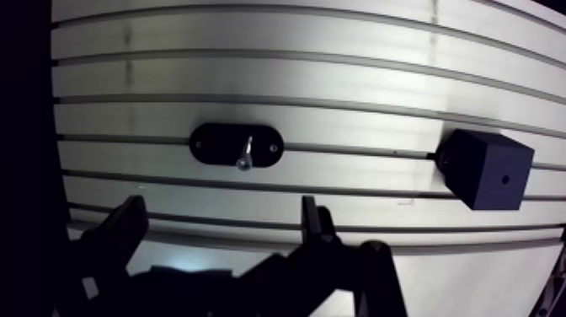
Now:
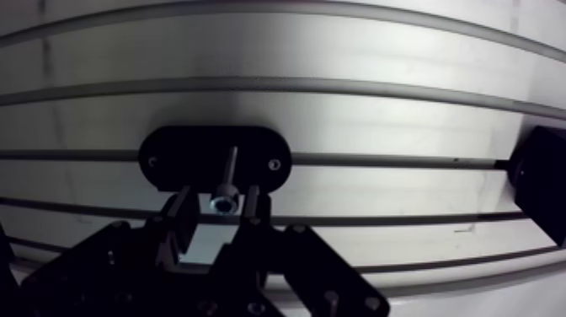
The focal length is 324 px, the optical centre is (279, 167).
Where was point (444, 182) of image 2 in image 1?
[386, 166]
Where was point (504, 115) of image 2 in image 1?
[429, 122]
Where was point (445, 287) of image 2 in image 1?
[396, 249]
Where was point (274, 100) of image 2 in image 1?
[275, 110]
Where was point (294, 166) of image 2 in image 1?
[285, 151]
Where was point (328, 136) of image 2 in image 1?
[308, 133]
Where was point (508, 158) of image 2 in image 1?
[434, 151]
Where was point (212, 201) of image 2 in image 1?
[238, 162]
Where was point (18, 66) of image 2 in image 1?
[105, 76]
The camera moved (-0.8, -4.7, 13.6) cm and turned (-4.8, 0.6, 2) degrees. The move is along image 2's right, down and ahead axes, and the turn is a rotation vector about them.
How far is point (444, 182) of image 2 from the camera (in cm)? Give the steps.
Same point in image 1: (386, 166)
Lens distortion: too large to triangulate
Depth by eye ≈ 22.5 cm
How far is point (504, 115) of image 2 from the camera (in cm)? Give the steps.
Same point in image 1: (429, 122)
Lens distortion: too large to triangulate
Depth by eye ≈ 20.2 cm
